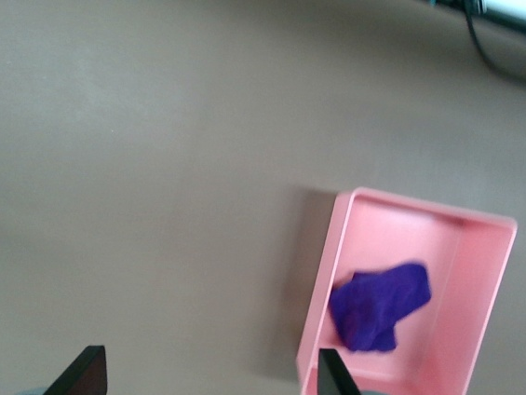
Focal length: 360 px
Quick one: lateral offset from the jaws to the pink bin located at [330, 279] (centimeters)?
right 14.3

Would the pink bin remain out ahead of the end effector after it moves 20 cm forward?
Yes.

